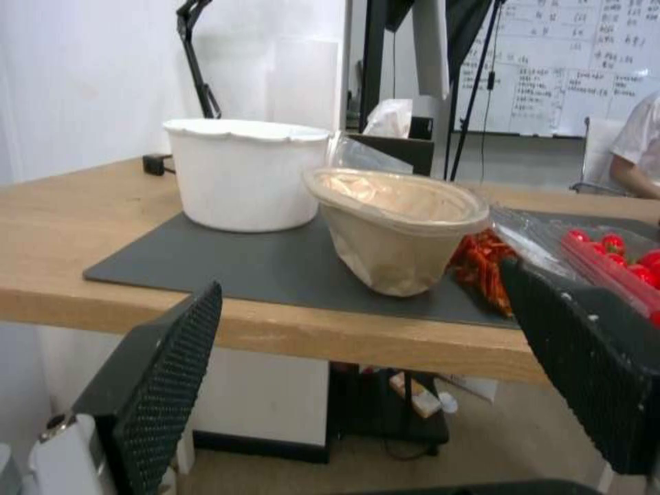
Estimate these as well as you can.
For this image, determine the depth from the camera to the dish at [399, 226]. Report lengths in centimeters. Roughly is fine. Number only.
23

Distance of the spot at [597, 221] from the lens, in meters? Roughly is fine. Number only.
0.60

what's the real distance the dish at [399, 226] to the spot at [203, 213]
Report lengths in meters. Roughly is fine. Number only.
0.27

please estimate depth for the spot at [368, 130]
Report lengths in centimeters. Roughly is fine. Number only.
80

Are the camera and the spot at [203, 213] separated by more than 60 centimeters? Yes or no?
no

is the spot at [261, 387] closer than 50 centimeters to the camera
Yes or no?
no

